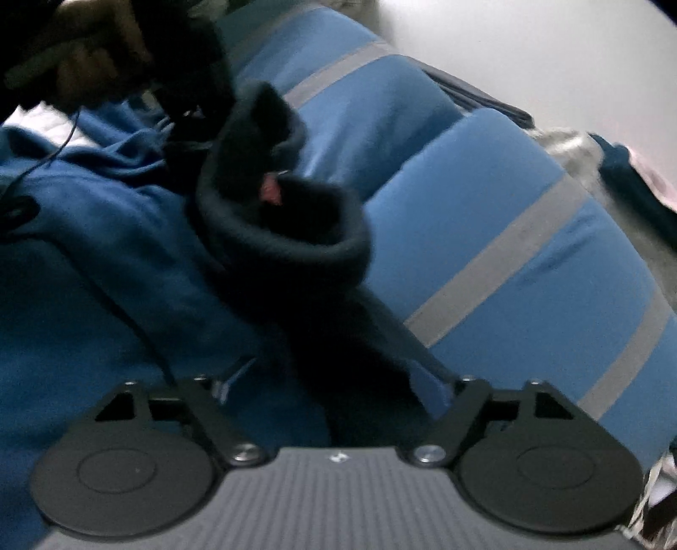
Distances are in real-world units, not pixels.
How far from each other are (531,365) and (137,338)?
1.194 ft

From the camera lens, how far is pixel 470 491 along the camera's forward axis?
4.2cm

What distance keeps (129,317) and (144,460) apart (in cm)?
15.1

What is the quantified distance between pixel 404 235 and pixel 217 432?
0.341 m

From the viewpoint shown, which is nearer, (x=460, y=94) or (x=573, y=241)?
(x=573, y=241)

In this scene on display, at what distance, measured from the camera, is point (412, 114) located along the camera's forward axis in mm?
396

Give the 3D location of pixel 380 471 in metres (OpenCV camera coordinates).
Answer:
(0.008, 0.035, 0.051)

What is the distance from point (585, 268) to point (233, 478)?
15.39 inches

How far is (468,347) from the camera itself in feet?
1.060

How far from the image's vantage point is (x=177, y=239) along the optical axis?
230mm

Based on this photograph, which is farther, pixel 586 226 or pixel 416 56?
pixel 416 56

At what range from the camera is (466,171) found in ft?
1.154

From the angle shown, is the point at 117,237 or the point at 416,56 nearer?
the point at 117,237

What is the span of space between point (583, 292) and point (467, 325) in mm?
149

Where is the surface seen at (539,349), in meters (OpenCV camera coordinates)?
(0.224, 0.072, 0.289)

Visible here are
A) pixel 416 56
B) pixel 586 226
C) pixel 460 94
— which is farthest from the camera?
pixel 416 56

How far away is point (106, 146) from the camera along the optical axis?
0.258 meters

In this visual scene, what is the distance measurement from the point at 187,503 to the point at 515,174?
0.421m

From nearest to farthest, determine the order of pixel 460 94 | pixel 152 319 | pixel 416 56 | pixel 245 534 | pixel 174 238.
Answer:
pixel 245 534 → pixel 152 319 → pixel 174 238 → pixel 460 94 → pixel 416 56

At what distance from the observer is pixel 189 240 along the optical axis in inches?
9.22

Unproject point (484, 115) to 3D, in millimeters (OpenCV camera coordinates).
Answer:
(213, -242, 369)

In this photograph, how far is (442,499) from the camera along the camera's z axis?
0.042 m

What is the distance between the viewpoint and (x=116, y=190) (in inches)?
8.64
